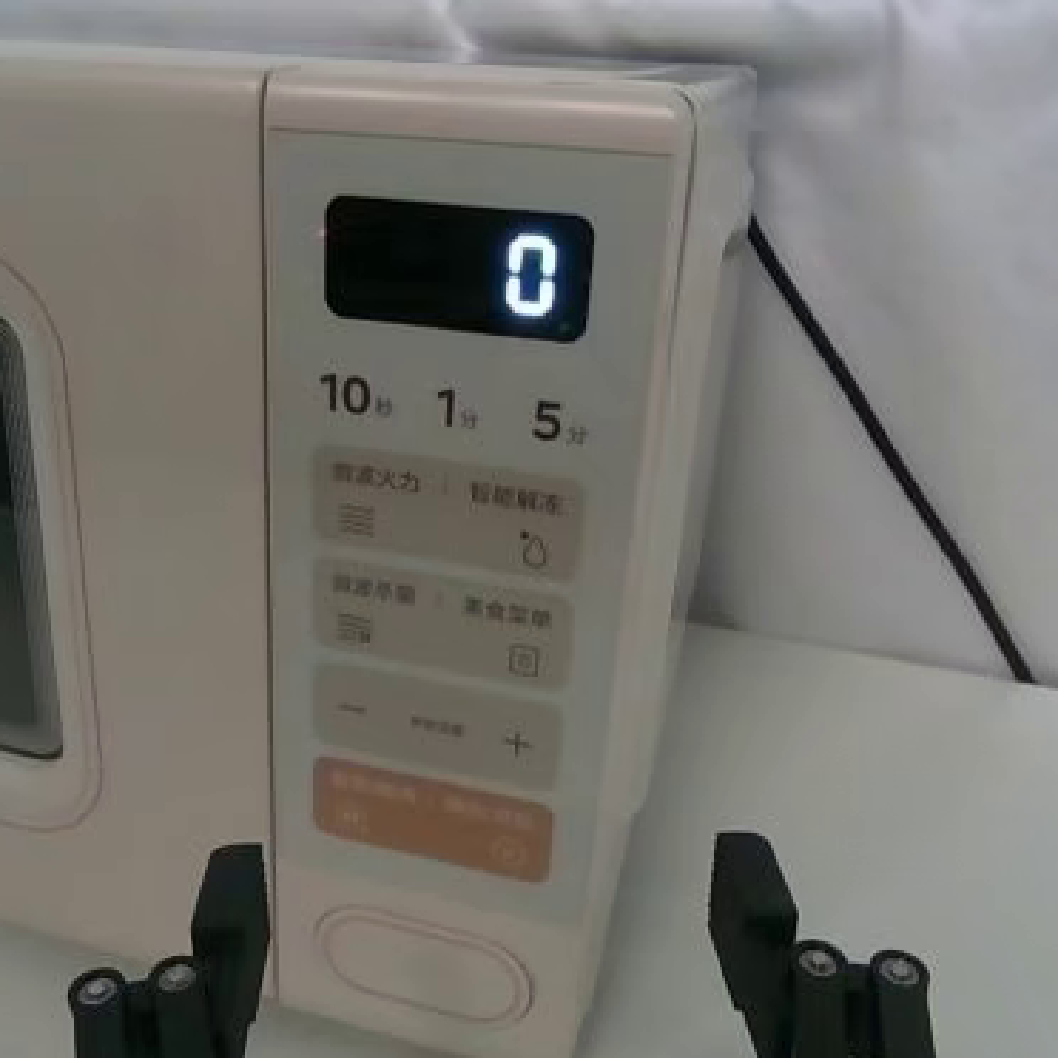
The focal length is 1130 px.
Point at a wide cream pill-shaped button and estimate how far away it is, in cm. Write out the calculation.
Position in the image: (425, 965)
Opposite edges: (316, 938), (529, 991)
Apparent size = sqrt((529 - 316)**2 + (991 - 938)**2) = 219 px
Physical size ~ 5.6 cm
Distance = focal length * physical size / apparent size = 1130 * 5.6 / 219 = 28.9 cm
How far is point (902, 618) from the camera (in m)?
0.521
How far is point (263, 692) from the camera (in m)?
0.267
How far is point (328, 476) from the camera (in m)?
0.241
